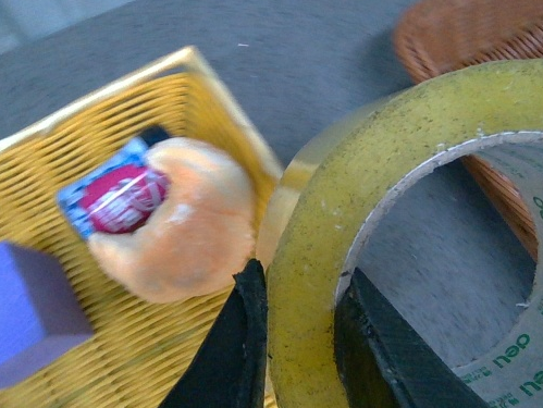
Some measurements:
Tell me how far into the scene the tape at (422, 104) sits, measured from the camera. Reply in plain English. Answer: The tape at (422, 104) sits about 88 mm away.
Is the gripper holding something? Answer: Yes, a ring-shaped roll.
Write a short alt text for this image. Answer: A gripper holds up a roll of tape beside a yellow container of colourful items on a dark surface.
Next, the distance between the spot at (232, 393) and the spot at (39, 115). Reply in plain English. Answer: Roughly 328 mm in a straight line.
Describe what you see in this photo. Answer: A dark gripper is holding a ring-shaped roll close to the camera, with a yellowish outer edge and green print on its pale inner surface. Behind it, on a dark grey surface, a yellow woven container holds a purple block, a peach-coloured soft-looking item and a small blue and magenta item. Part of a brown object shows at the upper right.
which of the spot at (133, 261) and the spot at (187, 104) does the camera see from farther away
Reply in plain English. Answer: The spot at (187, 104).
